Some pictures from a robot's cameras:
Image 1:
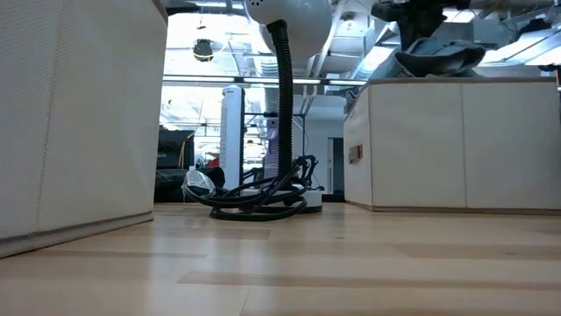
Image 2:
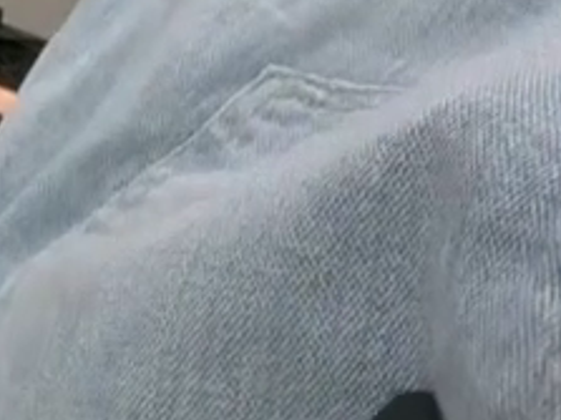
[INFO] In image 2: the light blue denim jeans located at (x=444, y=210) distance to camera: 0.103 m
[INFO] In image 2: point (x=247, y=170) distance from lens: 0.139 m
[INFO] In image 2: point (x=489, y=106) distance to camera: 0.101 m
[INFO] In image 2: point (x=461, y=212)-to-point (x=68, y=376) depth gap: 0.038 m
